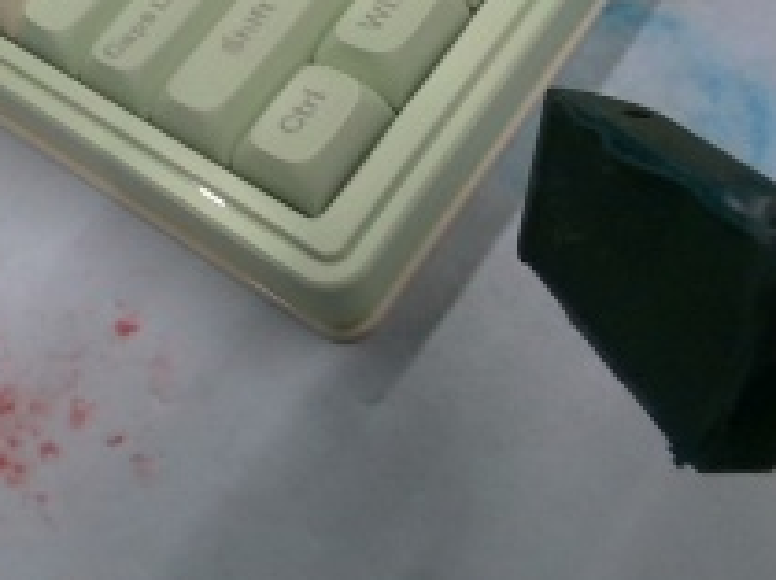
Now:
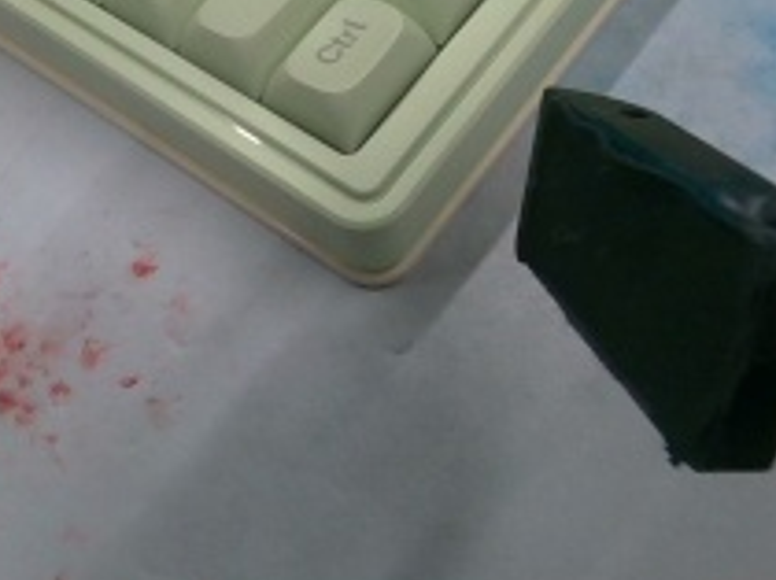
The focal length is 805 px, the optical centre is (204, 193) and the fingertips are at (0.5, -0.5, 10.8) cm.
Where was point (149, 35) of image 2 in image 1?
[122, 105]
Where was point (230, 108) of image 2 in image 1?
[200, 175]
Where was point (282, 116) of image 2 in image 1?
[251, 182]
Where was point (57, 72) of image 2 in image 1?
[38, 137]
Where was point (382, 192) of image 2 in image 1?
[346, 253]
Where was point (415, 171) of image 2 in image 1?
[377, 232]
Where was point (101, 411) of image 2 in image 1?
[89, 470]
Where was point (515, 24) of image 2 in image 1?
[467, 87]
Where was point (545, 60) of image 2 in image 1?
[499, 118]
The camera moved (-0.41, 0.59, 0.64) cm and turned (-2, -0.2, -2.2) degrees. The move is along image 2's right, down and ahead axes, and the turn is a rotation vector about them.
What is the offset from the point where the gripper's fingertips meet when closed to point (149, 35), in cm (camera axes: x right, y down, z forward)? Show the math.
Match in image 1: (122, 105)
Lens distortion: small
With the camera's turn undone = (122, 105) rotated by (2, 0.2, 2.2) degrees = (128, 73)
Disparity in y = 73 - 35 = 38 px
Pixels from centre = 73 - 193 = -120 px
Depth = (focal length × move down - pixels from centre × move ahead) / disparity = (805 × 0.59 - (-120) × 0.64) / 38 = (474.95 - (-76.8)) / 38 = 551.75 / 38 = 14.5 cm
Right of the camera = (x - centre x) × depth / focal length = (149 - 204) × 14.5 / 805 = -1.0 cm
Down from the camera = (y - centre y) × depth / focal length = (35 - 193) × 14.5 / 805 = -2.8 cm
From the fingertips = (right, down, depth) - fingertips = (-1.0, -2.8, 14.5) - (0.5, -0.5, 10.8) = (-1.5, -2.3, 3.7) cm
If I closed now, would that point be between the fingertips? no
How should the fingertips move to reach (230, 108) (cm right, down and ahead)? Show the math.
Match in image 1: (200, 175)
Lens distortion: small
With the camera's turn undone = (200, 175) rotated by (2, 0.2, 2.2) degrees = (204, 147)
Disparity in y = 147 - 108 = 39 px
Pixels from centre = 147 - 193 = -46 px
Depth = (focal length × move down - pixels from centre × move ahead) / disparity = (805 × 0.59 - (-46) × 0.64) / 39 = (474.95 - (-29.44)) / 39 = 504.39 / 39 = 12.9 cm
Right of the camera = (x - centre x) × depth / focal length = (230 - 204) × 12.9 / 805 = 0.4 cm
Down from the camera = (y - centre y) × depth / focal length = (108 - 193) × 12.9 / 805 = -1.4 cm
From the fingertips = (right, down, depth) - fingertips = (0.4, -1.4, 12.9) - (0.5, -0.5, 10.8) = (-0.1, -0.9, 2.1) cm
If I closed now, would that point be between the fingertips? no
